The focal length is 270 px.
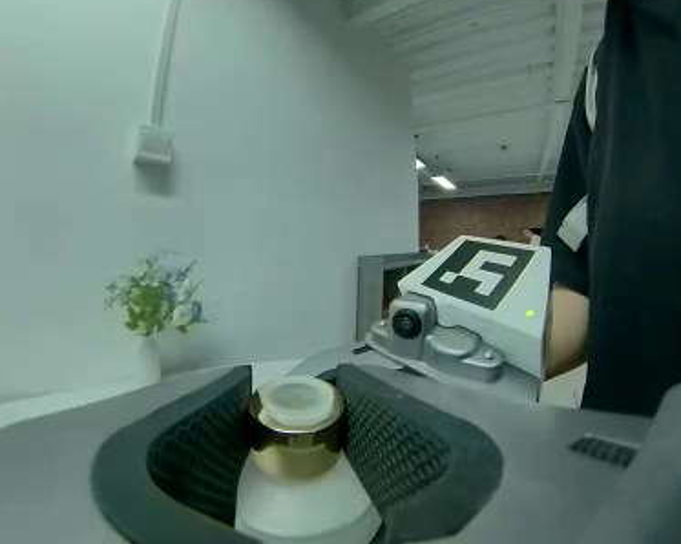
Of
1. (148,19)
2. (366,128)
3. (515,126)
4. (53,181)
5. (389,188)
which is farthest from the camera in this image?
(515,126)

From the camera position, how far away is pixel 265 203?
3.017 feet

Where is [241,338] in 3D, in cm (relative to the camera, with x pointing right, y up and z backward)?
(-32.2, -22.9, -87.8)

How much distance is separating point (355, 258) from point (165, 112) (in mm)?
1081

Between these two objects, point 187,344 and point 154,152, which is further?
point 187,344

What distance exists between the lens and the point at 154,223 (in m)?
0.606

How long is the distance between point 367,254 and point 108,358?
1.288m

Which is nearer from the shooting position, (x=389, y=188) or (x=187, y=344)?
(x=187, y=344)

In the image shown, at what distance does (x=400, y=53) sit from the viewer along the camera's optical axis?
1.937 m

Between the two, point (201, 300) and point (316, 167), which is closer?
point (201, 300)

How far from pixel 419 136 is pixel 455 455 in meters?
4.254

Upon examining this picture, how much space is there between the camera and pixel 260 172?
34.91 inches

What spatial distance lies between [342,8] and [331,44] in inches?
16.90

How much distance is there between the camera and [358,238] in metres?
1.463

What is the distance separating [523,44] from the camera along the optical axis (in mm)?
1691

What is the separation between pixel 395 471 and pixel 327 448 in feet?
0.098

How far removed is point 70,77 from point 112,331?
0.644 metres

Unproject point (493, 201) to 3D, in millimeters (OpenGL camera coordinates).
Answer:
(3430, 1463, -5729)

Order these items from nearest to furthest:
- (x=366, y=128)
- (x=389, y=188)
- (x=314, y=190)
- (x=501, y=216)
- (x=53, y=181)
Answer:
(x=53, y=181), (x=314, y=190), (x=366, y=128), (x=389, y=188), (x=501, y=216)

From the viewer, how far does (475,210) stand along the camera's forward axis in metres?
5.887

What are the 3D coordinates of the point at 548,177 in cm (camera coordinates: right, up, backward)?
(451.1, 183.9, -511.2)

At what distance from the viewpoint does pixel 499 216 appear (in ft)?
18.689

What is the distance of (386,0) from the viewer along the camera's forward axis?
1158 mm
